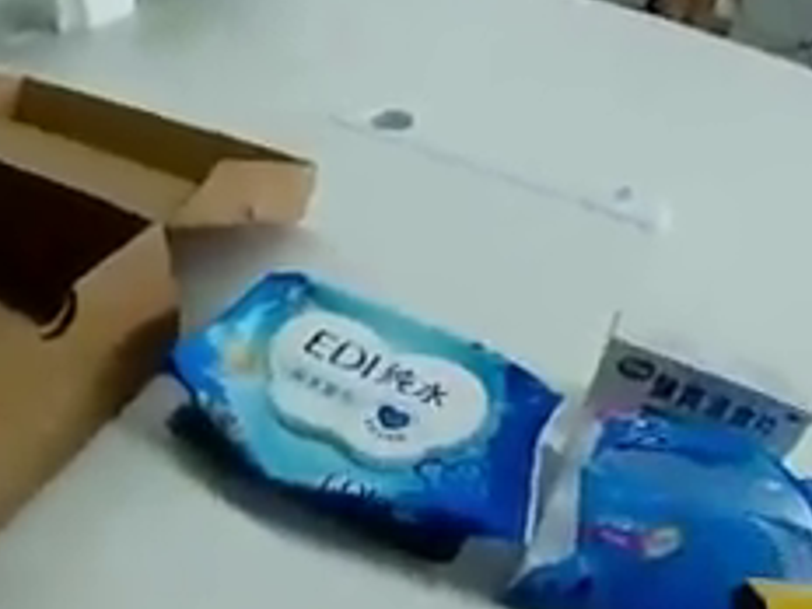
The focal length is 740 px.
Judging from the image, the wipes pack at (x=355, y=404) is about 17 cm long.
